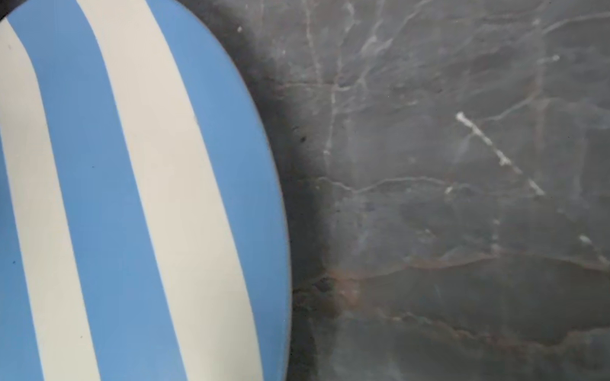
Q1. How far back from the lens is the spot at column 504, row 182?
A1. About 11.4 cm.

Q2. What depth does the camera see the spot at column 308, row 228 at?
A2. About 13.3 cm.

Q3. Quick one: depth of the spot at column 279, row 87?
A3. About 14.2 cm.

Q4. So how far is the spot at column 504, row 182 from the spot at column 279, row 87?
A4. About 6.2 cm.

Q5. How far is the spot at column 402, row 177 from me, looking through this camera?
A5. About 12.4 cm.

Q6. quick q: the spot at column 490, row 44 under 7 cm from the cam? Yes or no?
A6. No.

